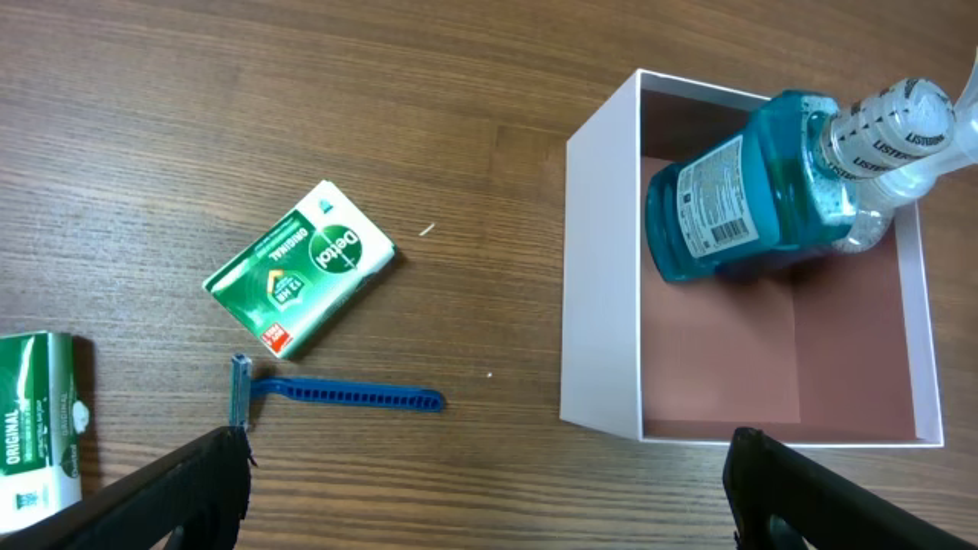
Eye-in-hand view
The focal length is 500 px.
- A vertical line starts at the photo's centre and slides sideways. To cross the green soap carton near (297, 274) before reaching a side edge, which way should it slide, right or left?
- left
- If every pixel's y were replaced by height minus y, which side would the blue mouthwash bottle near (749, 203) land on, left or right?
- right
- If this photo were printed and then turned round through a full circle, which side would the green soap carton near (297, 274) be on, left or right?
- left
